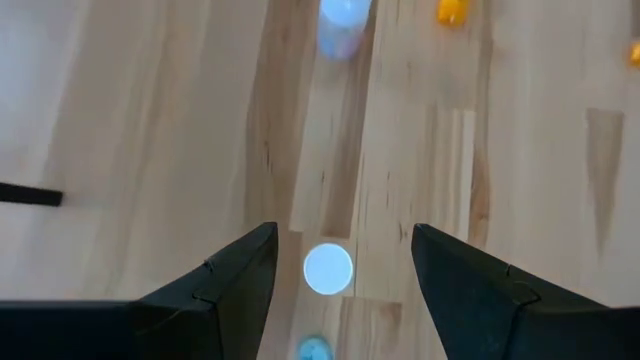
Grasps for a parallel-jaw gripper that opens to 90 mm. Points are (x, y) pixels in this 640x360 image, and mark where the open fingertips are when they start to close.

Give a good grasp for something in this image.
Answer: [[292, 286], [355, 240]]

